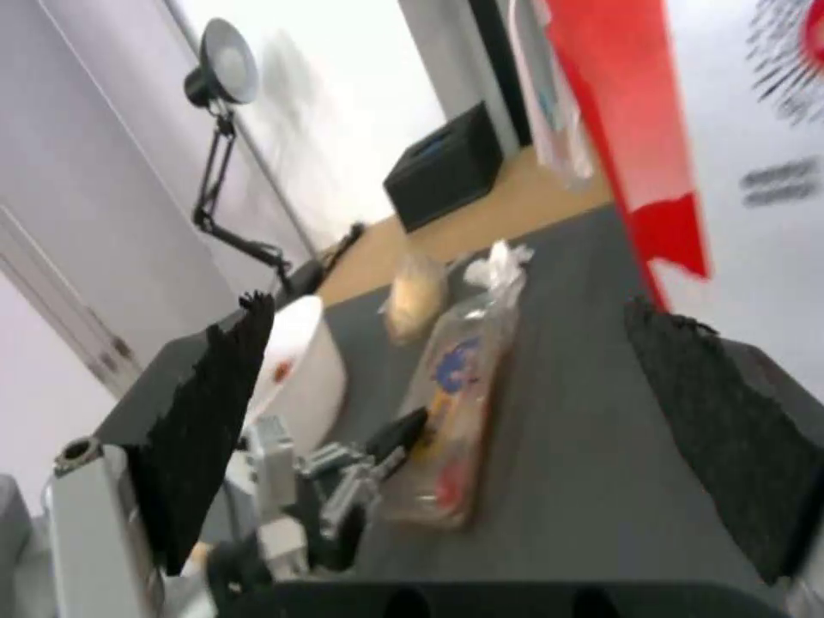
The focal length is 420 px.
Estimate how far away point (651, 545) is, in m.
0.265
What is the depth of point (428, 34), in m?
0.844
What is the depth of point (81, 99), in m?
1.183
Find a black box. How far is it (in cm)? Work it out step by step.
Location: (451, 168)
Edge pixels: (389, 195), (497, 141)
Apparent size = √((497 - 389)² + (195 - 141)²) = 121 px
Actual size ≈ 22.7 cm
Depth = focal length · actual size / apparent size = 420 · 22.7 / 121 = 78.8 cm
